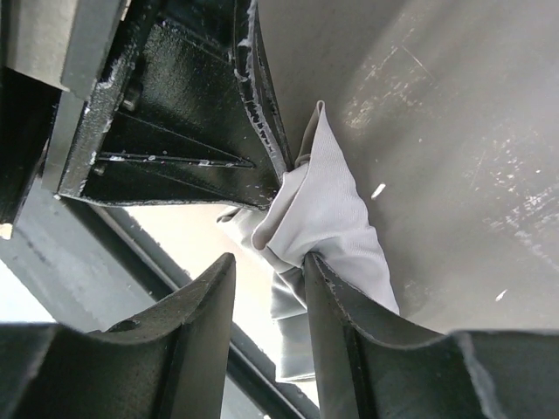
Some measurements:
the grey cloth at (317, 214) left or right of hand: right
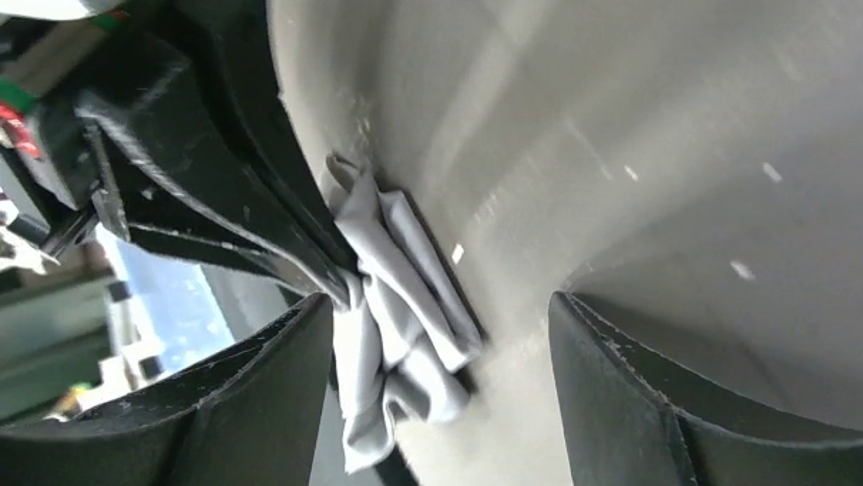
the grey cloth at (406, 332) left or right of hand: left
